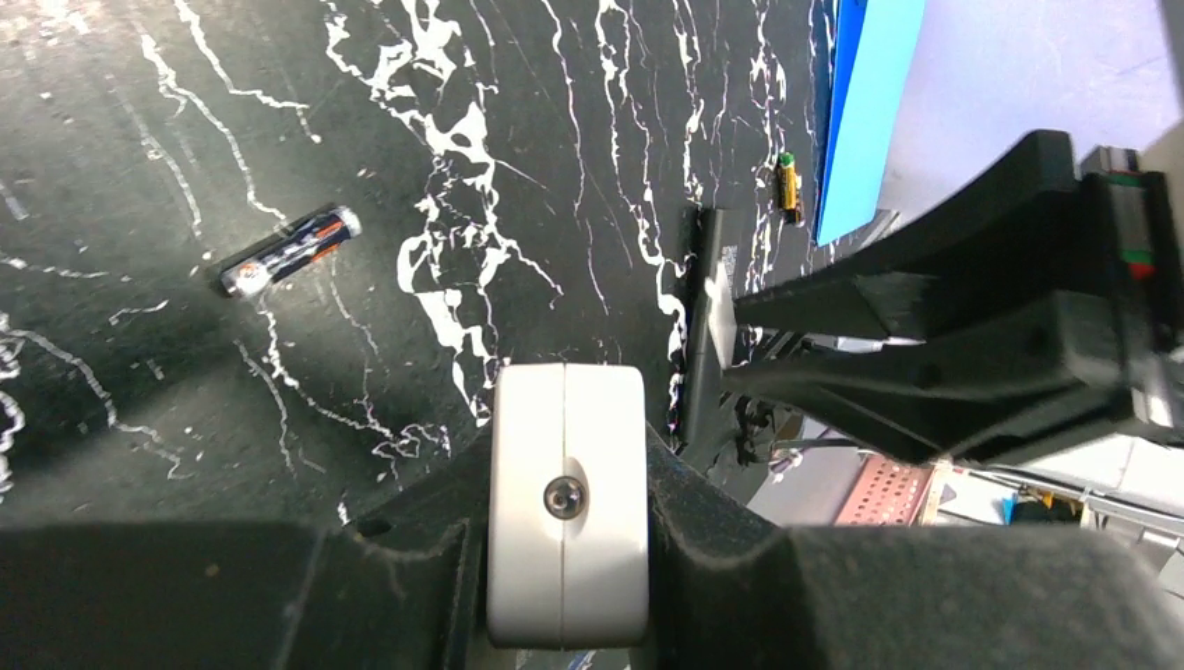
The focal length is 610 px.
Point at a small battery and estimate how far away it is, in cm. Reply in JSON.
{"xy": [319, 233], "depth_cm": 18.3}
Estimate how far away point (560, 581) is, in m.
0.082
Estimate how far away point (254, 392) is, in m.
0.187
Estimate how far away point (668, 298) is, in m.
0.361
